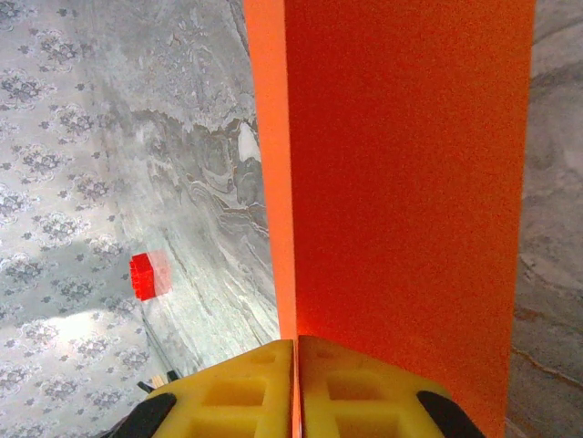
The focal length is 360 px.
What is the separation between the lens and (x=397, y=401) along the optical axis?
61 mm

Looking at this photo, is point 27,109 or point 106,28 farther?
point 27,109

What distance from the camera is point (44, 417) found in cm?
62.0

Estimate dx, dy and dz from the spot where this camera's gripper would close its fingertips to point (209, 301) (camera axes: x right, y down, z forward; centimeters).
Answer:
(-6.4, 2.7, 17.8)

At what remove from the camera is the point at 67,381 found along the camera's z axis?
0.634 metres

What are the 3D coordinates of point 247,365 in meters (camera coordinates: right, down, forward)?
(-0.010, 0.031, 0.075)

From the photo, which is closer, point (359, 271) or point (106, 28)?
point (359, 271)

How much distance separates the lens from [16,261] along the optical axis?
571 millimetres

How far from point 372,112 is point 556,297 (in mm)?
53

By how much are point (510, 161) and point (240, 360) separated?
0.069 m

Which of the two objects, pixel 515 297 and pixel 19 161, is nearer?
pixel 515 297

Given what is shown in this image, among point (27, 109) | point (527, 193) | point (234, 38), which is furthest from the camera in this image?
point (27, 109)

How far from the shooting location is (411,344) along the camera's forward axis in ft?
0.301

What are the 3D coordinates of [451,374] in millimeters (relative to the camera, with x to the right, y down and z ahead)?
(40, 39, 88)

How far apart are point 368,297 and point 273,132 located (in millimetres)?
75

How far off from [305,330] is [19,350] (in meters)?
0.691

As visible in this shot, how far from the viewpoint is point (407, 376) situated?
6.9 centimetres

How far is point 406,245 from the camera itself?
0.085m

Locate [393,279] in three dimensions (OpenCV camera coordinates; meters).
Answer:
(0.025, 0.015, 0.089)

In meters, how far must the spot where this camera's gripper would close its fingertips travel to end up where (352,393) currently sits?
0.023

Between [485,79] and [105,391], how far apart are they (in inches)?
31.74

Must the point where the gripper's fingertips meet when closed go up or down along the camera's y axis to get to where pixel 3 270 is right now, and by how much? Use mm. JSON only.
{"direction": "down", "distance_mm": 46}

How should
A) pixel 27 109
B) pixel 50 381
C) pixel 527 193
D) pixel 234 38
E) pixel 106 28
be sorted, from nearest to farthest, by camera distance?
pixel 527 193
pixel 234 38
pixel 106 28
pixel 27 109
pixel 50 381

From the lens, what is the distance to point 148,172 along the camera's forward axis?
1.146 feet

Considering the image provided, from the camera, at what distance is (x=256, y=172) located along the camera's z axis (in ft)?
0.525

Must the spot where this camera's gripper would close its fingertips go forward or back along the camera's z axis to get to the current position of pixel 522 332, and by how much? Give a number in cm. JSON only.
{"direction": "back", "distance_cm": 1.8}

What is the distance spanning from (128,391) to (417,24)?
2.672ft
